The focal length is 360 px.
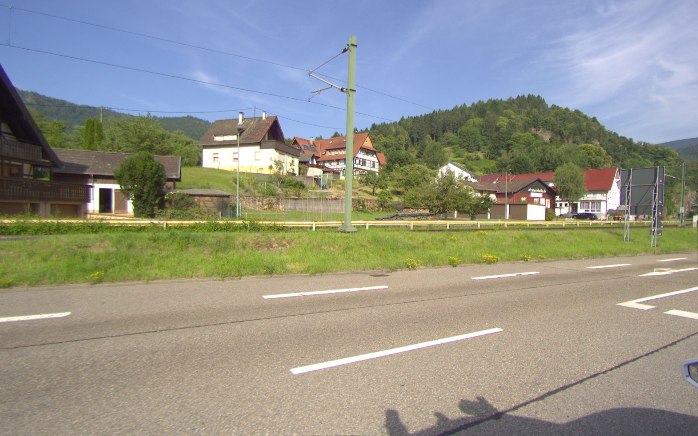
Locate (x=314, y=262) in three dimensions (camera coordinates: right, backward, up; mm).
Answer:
(-1026, -9936, -1121)

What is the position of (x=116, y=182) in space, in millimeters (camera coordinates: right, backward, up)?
(-20078, -30511, 3106)

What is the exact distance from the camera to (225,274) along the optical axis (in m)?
8.19

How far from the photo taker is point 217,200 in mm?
35201

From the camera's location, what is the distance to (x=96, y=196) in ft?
98.6

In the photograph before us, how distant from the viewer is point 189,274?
7.84 metres

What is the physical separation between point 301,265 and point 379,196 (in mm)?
43071

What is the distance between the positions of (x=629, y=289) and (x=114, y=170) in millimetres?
30620

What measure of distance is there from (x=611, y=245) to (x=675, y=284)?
12.0m

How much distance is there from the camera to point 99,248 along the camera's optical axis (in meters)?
8.45

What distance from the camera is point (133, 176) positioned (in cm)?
2731

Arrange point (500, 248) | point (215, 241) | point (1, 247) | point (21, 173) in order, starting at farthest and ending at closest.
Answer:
1. point (21, 173)
2. point (500, 248)
3. point (215, 241)
4. point (1, 247)

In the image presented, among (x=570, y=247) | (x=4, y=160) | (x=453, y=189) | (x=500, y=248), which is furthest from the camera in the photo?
(x=453, y=189)

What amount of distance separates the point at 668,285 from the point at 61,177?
30.9 meters

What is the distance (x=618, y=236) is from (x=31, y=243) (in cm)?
2810

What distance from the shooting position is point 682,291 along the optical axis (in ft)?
24.1

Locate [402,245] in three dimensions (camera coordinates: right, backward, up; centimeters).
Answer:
(180, -1271, -85)

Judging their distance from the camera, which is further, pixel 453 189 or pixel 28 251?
pixel 453 189

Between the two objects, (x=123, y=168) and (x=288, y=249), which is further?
(x=123, y=168)

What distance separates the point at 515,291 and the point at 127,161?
2829 cm

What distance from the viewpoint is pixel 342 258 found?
1058 cm

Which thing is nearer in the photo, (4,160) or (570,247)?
(570,247)

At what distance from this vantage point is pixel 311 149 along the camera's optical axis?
7174cm
